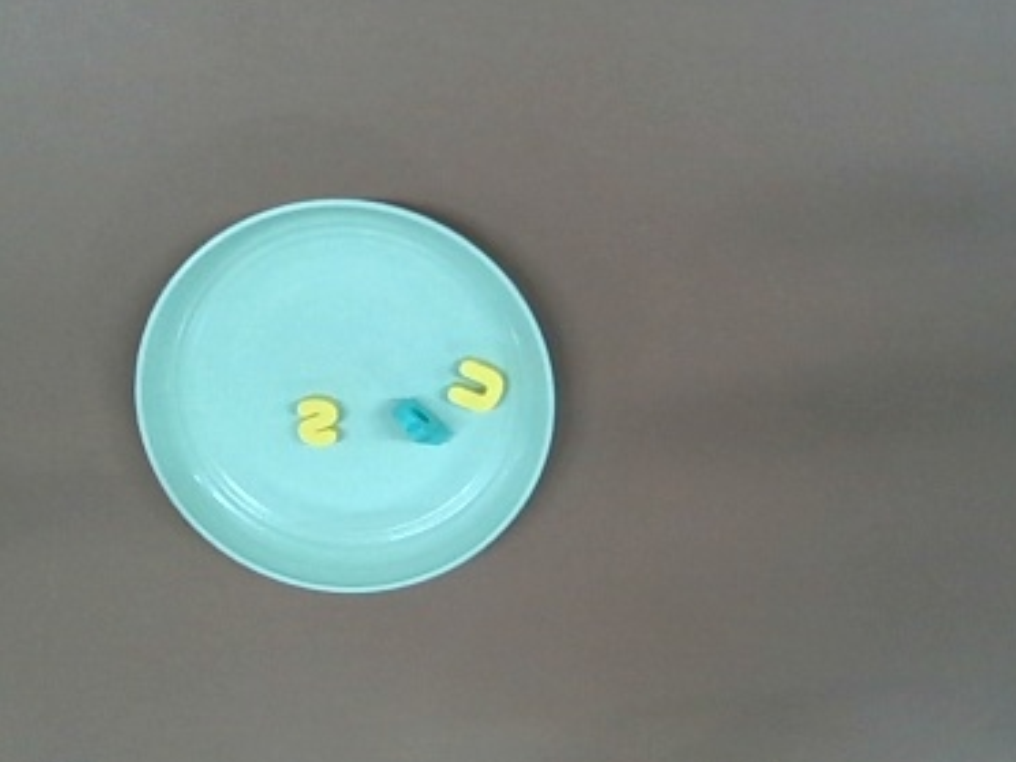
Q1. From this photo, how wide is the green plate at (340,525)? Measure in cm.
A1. 19.8 cm

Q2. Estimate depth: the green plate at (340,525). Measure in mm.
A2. 544 mm

